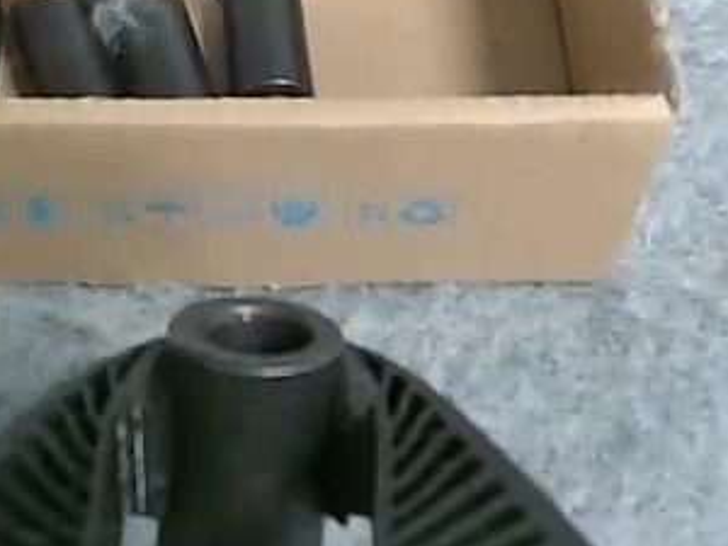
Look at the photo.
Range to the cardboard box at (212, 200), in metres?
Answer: 0.186
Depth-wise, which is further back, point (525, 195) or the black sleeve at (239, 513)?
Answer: point (525, 195)
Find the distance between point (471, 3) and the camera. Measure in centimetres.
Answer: 25.0
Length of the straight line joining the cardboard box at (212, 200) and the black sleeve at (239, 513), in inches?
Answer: 3.0
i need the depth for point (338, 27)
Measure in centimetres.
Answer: 24.6
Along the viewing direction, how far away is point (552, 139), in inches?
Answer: 6.8
